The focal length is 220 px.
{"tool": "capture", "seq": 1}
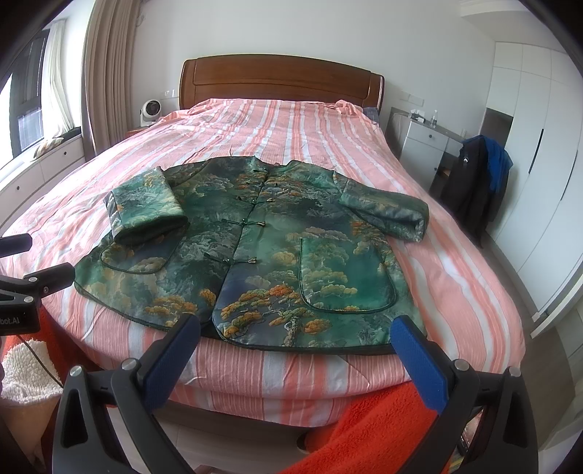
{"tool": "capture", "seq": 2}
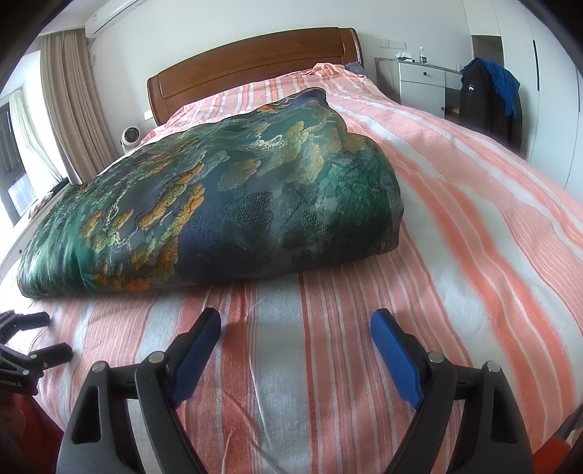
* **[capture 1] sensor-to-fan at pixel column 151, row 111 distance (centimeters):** 161.5
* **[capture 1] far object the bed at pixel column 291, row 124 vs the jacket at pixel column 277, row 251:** bed
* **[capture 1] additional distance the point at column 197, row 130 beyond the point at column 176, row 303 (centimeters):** 81.2
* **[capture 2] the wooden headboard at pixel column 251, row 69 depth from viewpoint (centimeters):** 135.9
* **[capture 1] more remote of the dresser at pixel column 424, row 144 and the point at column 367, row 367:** dresser at pixel column 424, row 144
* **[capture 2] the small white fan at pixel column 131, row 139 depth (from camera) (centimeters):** 159.8
